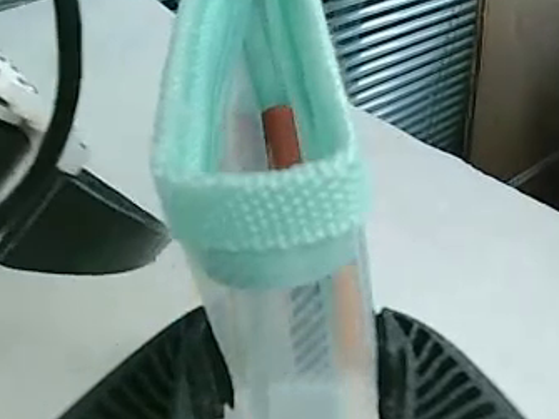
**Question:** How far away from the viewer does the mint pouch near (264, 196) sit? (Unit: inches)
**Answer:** The mint pouch near (264, 196) appears at a camera distance of 3.7 in.

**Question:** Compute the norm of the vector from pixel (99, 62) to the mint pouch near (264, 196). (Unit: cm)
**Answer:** The estimated distance from the mint pouch near (264, 196) to pixel (99, 62) is 40.5 cm.

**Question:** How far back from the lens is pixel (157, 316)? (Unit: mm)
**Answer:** Pixel (157, 316) has a depth from the camera of 322 mm.

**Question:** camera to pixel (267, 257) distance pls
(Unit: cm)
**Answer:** Pixel (267, 257) lies at roughly 9.9 cm from the camera.

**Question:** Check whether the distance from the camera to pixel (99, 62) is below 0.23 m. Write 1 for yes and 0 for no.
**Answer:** 0

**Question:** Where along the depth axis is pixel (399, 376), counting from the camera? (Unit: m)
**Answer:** Pixel (399, 376) appears at a camera distance of 0.119 m.

